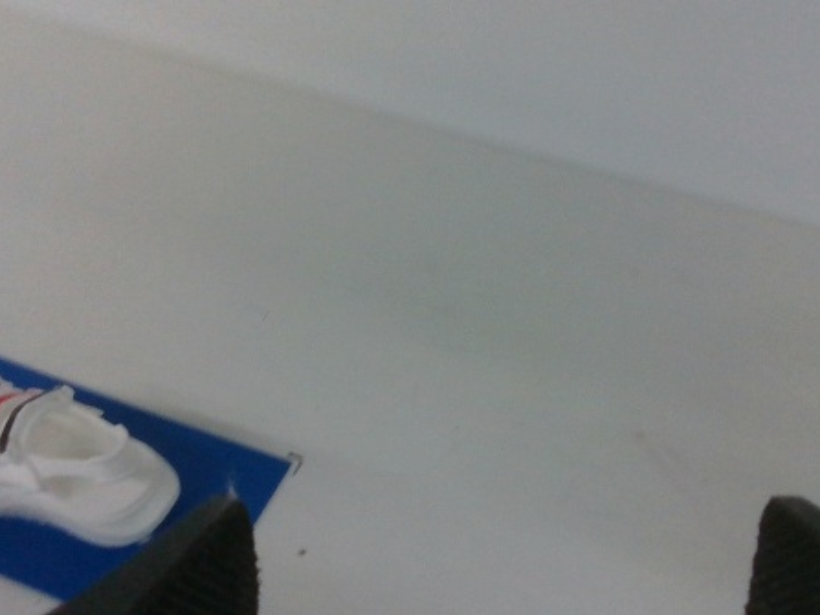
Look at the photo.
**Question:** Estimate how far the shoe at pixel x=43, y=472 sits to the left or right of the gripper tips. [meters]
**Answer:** 0.187m to the left.

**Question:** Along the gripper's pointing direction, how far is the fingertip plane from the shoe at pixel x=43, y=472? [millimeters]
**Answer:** 213mm.

